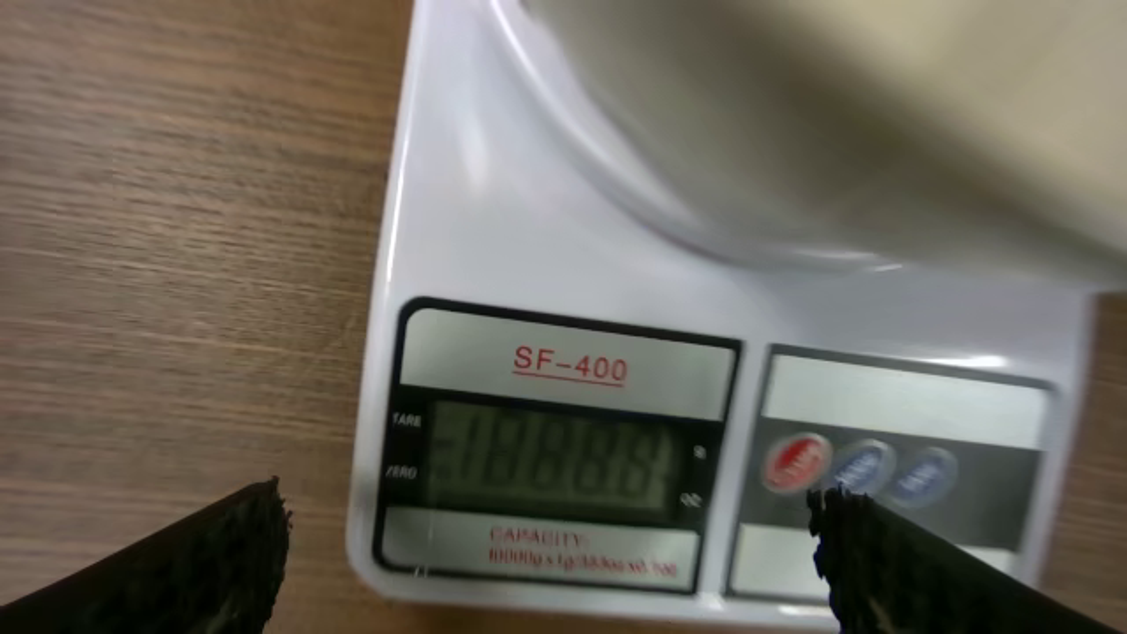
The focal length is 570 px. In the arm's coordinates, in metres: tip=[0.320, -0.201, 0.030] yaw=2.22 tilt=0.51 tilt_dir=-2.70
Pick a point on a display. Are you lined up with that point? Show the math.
Display: at (518, 458)
Spot straight below the gripper: (548, 491)
Offset right in the image ≈ -0.006 m
Offset up in the image ≈ 0.007 m
Image right, in the arm's axes = (cos(yaw), sin(yaw)) = (cos(2.22), sin(2.22)) = (-0.605, 0.797)
Image up, in the arm's axes = (-sin(yaw), cos(yaw)) = (-0.797, -0.605)
Move = offset right × image right + offset up × image up = -0.006 × (-0.605, 0.797) + 0.007 × (-0.797, -0.605) = (-0.002, -0.009) m
Target = tip + move = (0.320, -0.201) + (-0.002, -0.009) = (0.318, -0.210) m
Length of the move = √((-0.002)² + (-0.009)²) = 0.009 m
Lined up (within 0.02 m)? 0.009 < 0.02, so yes
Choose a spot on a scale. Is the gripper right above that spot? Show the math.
Scale: at (624, 386)
Spot straight below the gripper: (548, 491)
Offset right in the image ≈ 0.015 m
Offset up in the image ≈ 0.021 m
Image right, in the arm's axes = (cos(yaw), sin(yaw)) = (cos(2.22), sin(2.22)) = (-0.605, 0.797)
Image up, in the arm's axes = (-sin(yaw), cos(yaw)) = (-0.797, -0.605)
Move = offset right × image right + offset up × image up = 0.015 × (-0.605, 0.797) + 0.021 × (-0.797, -0.605) = (-0.026, -0.001) m
Target = tip + move = (0.320, -0.201) + (-0.026, -0.001) = (0.294, -0.202) m
Length of the move = √((-0.026)² + (-0.001)²) = 0.026 m
Lined up (within 0.02 m)? 0.026 ≥ 0.02, so no
